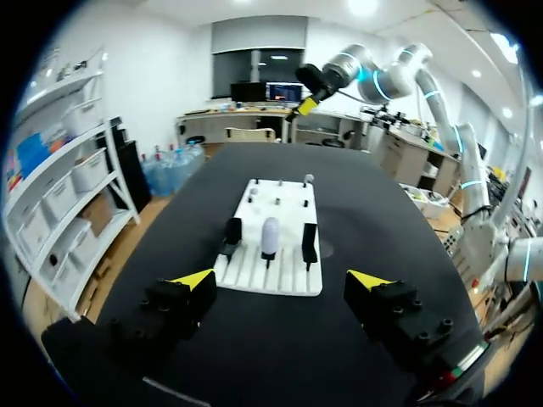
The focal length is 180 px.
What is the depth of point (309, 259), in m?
0.24
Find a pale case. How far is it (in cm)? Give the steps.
Location: (269, 235)
Edge pixels: (268, 254), (271, 217)
Apparent size = √((271 − 268)² + (254 − 217)²) = 37 px
Real size ≈ 5.3 cm
Distance = focal length × real size ÷ apparent size = 180 × 5.3 ÷ 37 = 25.8 cm
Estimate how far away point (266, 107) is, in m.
2.26
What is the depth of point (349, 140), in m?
2.39
